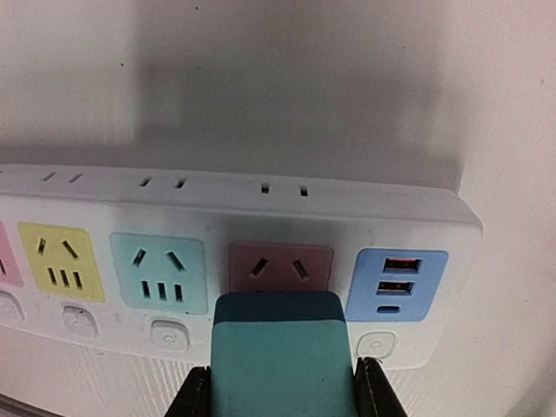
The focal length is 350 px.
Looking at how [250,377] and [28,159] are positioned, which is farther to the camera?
[28,159]

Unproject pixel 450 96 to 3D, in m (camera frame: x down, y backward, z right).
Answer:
(-0.042, -0.117, 0.064)

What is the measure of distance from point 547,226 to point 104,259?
0.654ft

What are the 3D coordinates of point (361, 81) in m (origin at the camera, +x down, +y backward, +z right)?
(-0.044, -0.116, 0.029)

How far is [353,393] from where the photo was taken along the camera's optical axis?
86mm

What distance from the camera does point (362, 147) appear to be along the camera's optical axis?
127mm

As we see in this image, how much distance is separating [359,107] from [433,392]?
196 mm

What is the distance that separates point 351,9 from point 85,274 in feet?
0.44

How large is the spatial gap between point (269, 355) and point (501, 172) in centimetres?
11.9

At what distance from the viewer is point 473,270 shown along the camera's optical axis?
0.505 ft

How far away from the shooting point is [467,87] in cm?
11.5

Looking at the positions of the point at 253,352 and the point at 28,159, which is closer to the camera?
the point at 253,352

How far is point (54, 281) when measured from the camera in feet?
0.40

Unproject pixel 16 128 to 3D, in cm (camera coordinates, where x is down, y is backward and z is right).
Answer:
(-3.4, -12.2, -11.3)

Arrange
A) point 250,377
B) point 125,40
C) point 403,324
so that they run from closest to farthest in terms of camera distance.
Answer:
point 250,377 < point 125,40 < point 403,324

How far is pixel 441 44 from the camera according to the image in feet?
0.36

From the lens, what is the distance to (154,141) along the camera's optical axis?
0.13 metres

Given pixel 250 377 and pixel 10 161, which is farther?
pixel 10 161

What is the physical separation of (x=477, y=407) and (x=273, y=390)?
0.23 metres

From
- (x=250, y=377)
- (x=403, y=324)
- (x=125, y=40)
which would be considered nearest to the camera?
(x=250, y=377)

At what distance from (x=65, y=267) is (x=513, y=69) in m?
0.19

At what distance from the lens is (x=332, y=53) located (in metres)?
0.11

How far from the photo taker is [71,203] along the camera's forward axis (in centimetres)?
10.5
